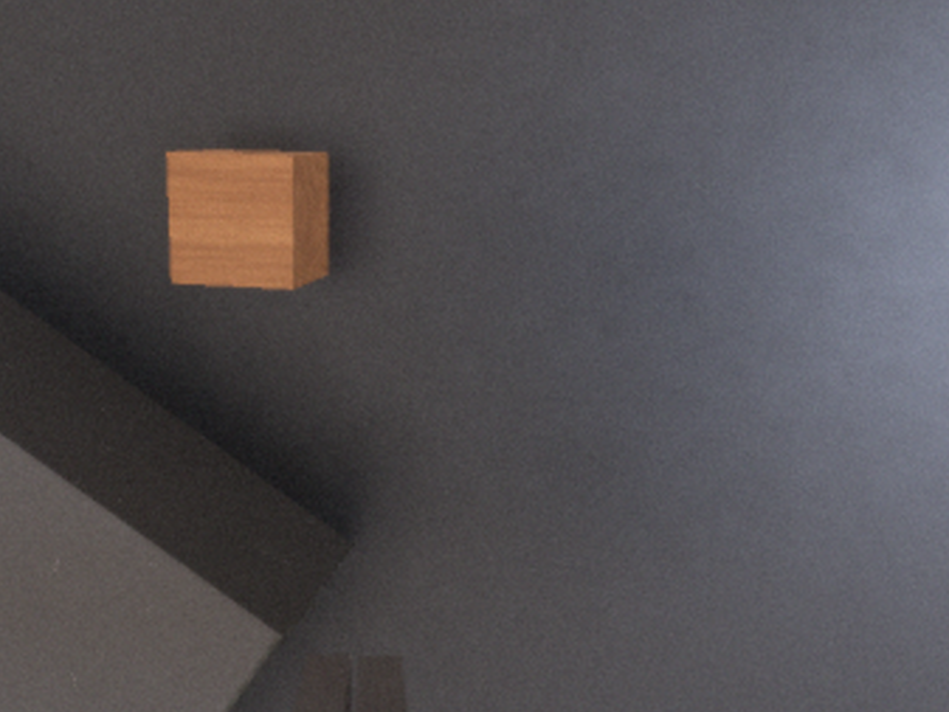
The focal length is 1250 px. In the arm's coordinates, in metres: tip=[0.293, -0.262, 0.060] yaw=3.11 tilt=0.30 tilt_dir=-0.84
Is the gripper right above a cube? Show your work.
Cube: at (249, 218)
Where the gripper would land: (490, 450)
Gap right in the image ≈ -0.043 m
Gap up in the image ≈ 0.047 m
Image right, in the arm's axes = (cos(yaw), sin(yaw)) = (cos(3.11), sin(3.11)) = (-1.000, 0.032)
Image up, in the arm's axes = (-sin(yaw), cos(yaw)) = (-0.032, -1.000)
Move = gap right * image right + gap up * image up = -0.043 * (-1.000, 0.032) + 0.047 * (-0.032, -1.000) = (0.041, -0.048) m
Target = tip + move = (0.293, -0.262) + (0.041, -0.048) = (0.334, -0.310) m
Distance to move = sqrt(0.041^2 + (-0.048)^2) = 0.063 m
Lined up (within 0.02 m)? 0.063 >= 0.02, so no
